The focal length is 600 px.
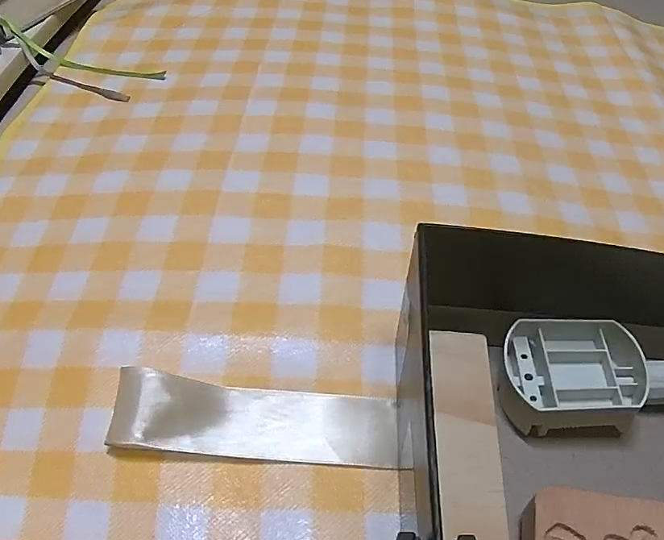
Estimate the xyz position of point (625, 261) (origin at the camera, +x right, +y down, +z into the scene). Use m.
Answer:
(0.120, -0.007, 0.228)

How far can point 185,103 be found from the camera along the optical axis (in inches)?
15.63

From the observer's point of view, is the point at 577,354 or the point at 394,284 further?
the point at 394,284

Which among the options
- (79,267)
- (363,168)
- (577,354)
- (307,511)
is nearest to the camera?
(307,511)

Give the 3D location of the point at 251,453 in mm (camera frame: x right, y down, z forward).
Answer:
(-33, 69, 224)

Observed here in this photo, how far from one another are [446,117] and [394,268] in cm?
15.5

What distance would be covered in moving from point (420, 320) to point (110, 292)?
0.535 feet

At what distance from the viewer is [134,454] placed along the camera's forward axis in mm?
222

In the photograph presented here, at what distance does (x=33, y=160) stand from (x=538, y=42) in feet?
1.382

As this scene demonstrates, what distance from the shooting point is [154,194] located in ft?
1.082

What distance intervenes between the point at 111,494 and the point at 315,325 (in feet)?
0.378

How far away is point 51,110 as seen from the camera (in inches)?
15.56

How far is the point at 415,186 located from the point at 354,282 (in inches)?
3.40

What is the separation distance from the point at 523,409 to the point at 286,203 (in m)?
0.169

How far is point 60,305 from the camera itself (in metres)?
0.274

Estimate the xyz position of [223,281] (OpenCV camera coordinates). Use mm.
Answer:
(-52, 4, 286)

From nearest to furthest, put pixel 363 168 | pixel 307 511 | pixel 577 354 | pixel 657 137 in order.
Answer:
pixel 307 511, pixel 577 354, pixel 363 168, pixel 657 137

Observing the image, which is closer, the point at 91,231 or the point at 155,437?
the point at 155,437

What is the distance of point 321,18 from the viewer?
49.7cm

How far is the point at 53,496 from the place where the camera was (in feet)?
0.685

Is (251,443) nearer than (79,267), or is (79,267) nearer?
(251,443)

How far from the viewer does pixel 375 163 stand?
358 mm

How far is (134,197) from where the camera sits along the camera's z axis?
328 millimetres
